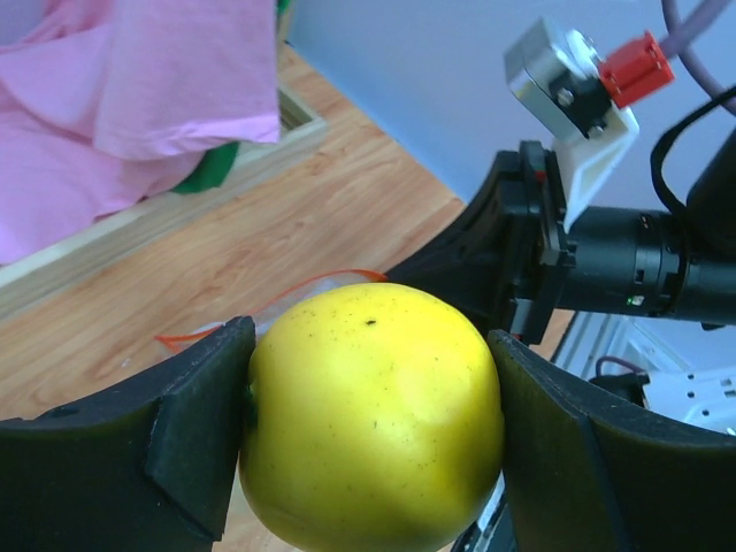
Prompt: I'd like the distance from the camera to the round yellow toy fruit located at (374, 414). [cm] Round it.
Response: 10

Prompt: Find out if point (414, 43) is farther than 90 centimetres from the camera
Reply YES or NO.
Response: NO.

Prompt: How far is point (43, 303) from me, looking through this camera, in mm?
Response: 414

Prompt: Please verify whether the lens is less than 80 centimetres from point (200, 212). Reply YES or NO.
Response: YES.

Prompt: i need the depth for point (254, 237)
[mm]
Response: 542

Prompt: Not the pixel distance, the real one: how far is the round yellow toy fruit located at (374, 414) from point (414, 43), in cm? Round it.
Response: 72

